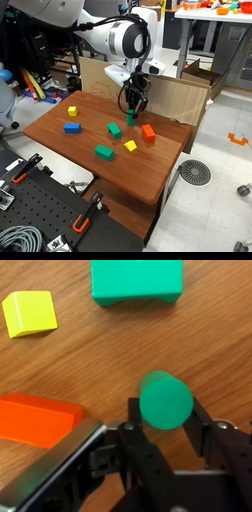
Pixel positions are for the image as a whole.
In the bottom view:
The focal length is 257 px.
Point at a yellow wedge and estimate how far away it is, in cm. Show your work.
Pixel: (30, 312)
Endpoints: (4, 316), (53, 306)
Apparent size = √((53 - 4)² + (316 - 306)²) = 50 px
Real size ≈ 3.9 cm
Depth = focal length × real size / apparent size = 257 × 3.9 / 50 = 20.0 cm
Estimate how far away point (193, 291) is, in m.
0.189
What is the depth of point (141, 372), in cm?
20.1
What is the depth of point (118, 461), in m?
0.121
